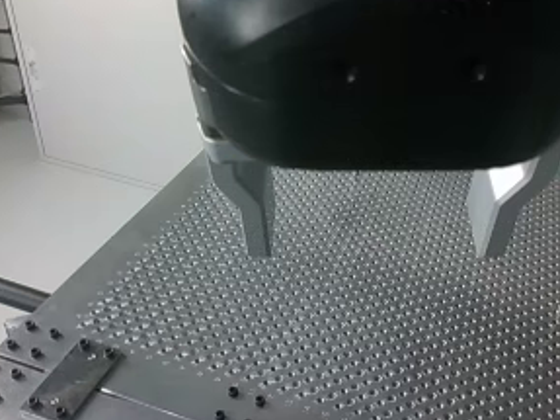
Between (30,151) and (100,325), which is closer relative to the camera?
(100,325)

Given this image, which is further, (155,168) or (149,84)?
(155,168)

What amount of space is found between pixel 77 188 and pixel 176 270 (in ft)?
4.791

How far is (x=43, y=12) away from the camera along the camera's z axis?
72.32 inches

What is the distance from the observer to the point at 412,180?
97.3 centimetres

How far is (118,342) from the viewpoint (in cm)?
66.5

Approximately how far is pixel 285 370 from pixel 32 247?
1426 millimetres

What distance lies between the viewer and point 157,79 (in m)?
1.849

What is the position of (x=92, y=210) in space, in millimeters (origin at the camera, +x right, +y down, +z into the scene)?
(-613, 1, 2016)

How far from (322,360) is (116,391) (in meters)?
0.217

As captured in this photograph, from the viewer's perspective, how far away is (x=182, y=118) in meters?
1.902

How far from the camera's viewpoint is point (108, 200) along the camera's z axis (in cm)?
206.1

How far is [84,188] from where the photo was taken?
6.917ft

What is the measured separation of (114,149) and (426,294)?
5.090ft

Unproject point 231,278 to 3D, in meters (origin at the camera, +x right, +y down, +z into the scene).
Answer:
(-0.062, 0.087, 0.759)

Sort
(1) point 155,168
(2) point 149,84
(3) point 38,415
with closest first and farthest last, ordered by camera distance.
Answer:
(3) point 38,415 → (2) point 149,84 → (1) point 155,168

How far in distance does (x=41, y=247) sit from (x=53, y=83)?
0.533 metres

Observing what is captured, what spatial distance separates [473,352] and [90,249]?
4.695 feet

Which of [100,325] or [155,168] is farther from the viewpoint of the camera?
[155,168]

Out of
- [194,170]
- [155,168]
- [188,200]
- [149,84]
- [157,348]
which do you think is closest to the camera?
[157,348]

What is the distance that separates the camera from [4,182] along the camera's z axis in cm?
211.2

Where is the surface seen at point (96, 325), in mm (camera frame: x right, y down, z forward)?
(-205, 130, 686)

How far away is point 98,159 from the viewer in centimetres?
212.6
